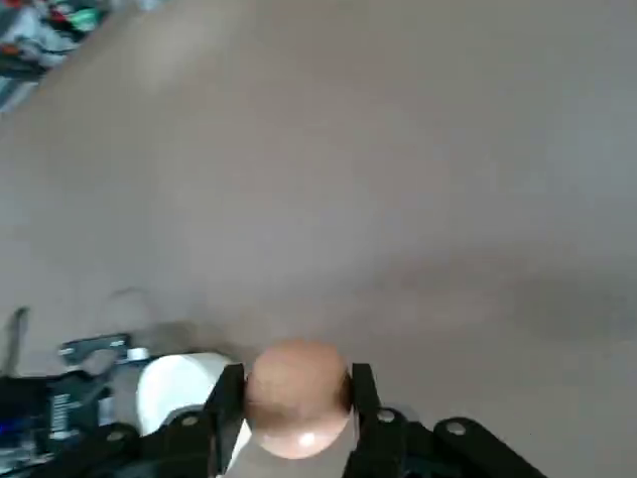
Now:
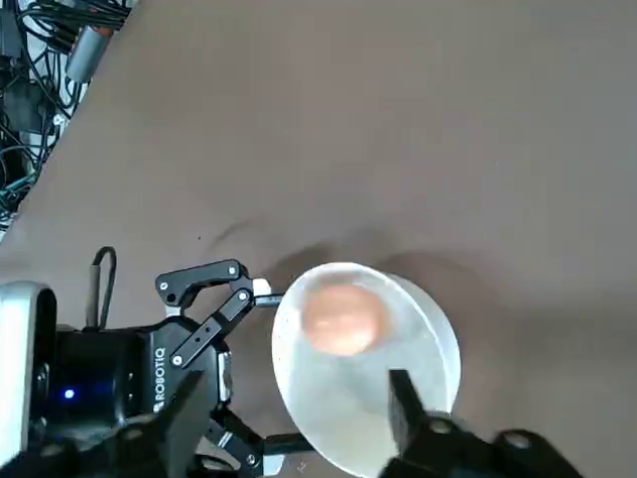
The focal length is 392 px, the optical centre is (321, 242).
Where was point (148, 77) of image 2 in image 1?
[73, 136]
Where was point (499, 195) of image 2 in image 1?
[296, 323]
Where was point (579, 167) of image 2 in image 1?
[332, 321]
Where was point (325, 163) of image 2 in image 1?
[203, 265]
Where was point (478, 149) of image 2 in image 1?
[288, 292]
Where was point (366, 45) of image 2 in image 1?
[234, 197]
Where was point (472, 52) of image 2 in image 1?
[290, 232]
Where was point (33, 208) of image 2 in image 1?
out of view
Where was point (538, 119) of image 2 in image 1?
[317, 287]
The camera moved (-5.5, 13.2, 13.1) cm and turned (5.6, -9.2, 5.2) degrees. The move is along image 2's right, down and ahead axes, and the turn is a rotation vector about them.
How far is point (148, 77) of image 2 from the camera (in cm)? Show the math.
Match in image 1: (73, 136)
Lens distortion: small
With the camera's turn undone = (73, 136) rotated by (-5.6, 9.2, -5.2) degrees = (151, 201)
Parallax in y = 201 - 77 = 124 px
Pixels from centre = 201 - 242 = -41 px
Depth = (focal length * move down - pixels from centre * move ahead) / parallax = (392 * 13.2 - (-41) * 13.1) / 124 = (5174.4 - (-537.1)) / 124 = 5711.5 / 124 = 46.1 cm
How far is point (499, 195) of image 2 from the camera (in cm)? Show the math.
Match in image 1: (296, 323)
Lens distortion: small
With the camera's turn undone = (296, 323) rotated by (-5.6, 9.2, -5.2) degrees = (369, 363)
Parallax in y = 363 - 195 = 168 px
Pixels from centre = 363 - 242 = 121 px
Depth = (focal length * move down - pixels from centre * move ahead) / parallax = (392 * 13.2 - 121 * 13.1) / 168 = (5174.4 - 1585.1) / 168 = 3589.3 / 168 = 21.4 cm
